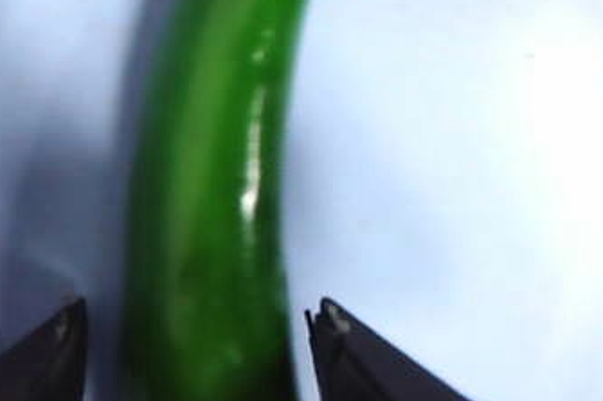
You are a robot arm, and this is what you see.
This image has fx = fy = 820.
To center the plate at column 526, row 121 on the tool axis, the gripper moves 7 cm right and 2 cm up.
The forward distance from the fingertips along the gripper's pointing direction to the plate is 6 cm.
